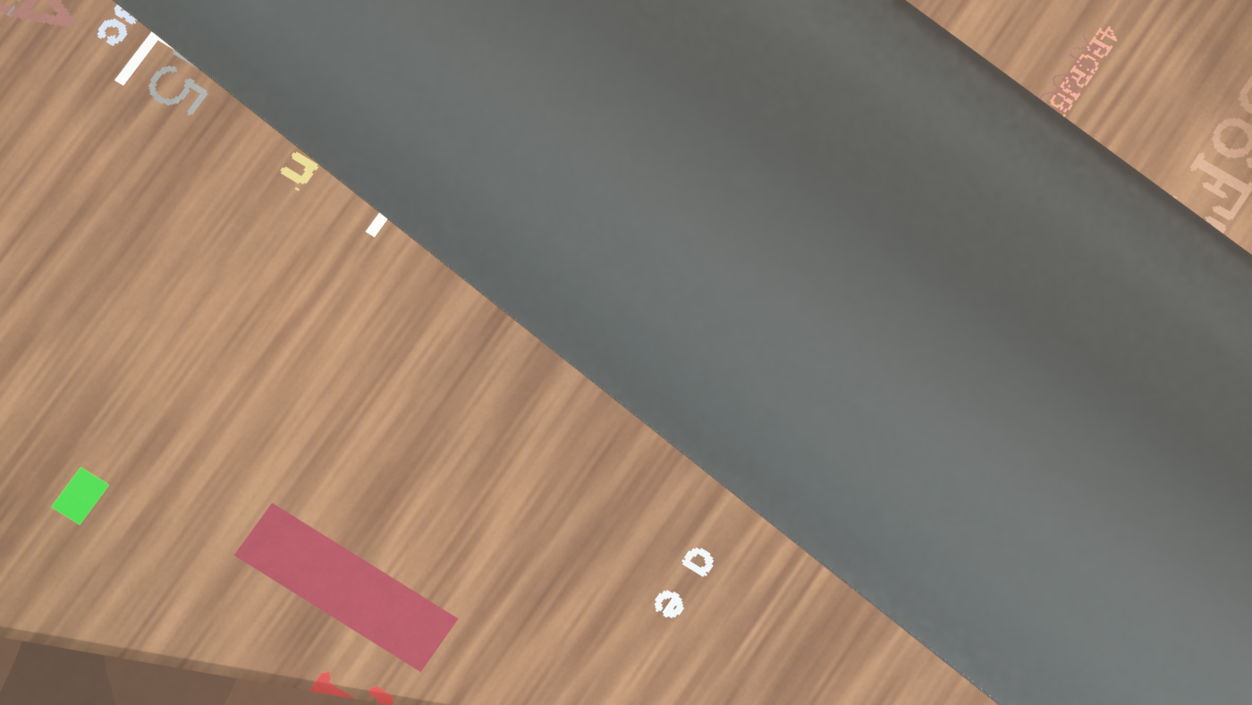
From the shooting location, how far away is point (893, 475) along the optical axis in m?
0.667

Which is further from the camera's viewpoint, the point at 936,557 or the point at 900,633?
the point at 900,633

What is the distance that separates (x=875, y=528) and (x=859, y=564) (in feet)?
0.036

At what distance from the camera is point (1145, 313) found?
66.0 centimetres

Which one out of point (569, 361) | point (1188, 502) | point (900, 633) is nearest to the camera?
point (1188, 502)

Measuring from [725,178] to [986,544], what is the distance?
63mm

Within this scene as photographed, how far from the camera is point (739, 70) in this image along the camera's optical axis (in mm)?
681

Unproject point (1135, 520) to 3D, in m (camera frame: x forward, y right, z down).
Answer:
(0.650, 0.068, 0.022)

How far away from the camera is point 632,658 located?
993 millimetres

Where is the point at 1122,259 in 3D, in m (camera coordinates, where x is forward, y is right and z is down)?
(0.667, 0.068, -0.013)

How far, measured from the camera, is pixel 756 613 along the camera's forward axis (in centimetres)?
99.6

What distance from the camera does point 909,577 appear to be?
673 mm

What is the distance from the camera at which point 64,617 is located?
99.9cm

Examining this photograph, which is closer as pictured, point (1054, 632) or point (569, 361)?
point (1054, 632)

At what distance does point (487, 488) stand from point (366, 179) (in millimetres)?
297

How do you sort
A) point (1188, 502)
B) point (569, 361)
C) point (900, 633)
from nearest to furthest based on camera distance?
1. point (1188, 502)
2. point (569, 361)
3. point (900, 633)

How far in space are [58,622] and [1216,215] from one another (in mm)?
258

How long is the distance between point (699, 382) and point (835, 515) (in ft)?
0.089

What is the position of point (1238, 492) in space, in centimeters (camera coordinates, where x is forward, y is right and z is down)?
(64.7, 8.2, 1.9)

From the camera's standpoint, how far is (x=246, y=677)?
993mm

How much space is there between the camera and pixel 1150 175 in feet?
3.380

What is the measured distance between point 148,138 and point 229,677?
124 mm
